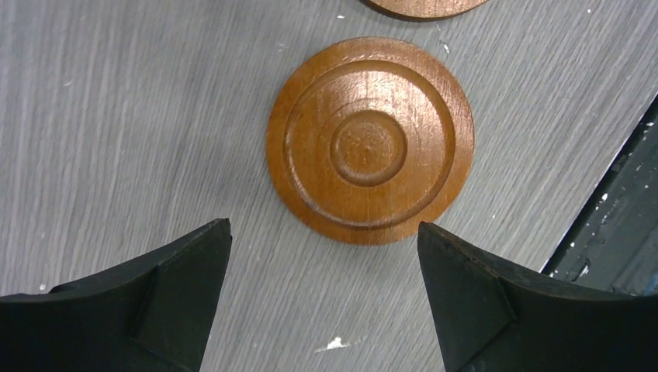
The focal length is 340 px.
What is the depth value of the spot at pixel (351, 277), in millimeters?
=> 208 millimeters.
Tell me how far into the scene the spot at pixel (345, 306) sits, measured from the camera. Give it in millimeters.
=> 214 millimeters.
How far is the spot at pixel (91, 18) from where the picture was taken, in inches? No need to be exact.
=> 7 inches.
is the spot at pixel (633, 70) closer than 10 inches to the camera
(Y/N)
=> Y.
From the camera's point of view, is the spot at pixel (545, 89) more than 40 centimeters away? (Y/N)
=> N.
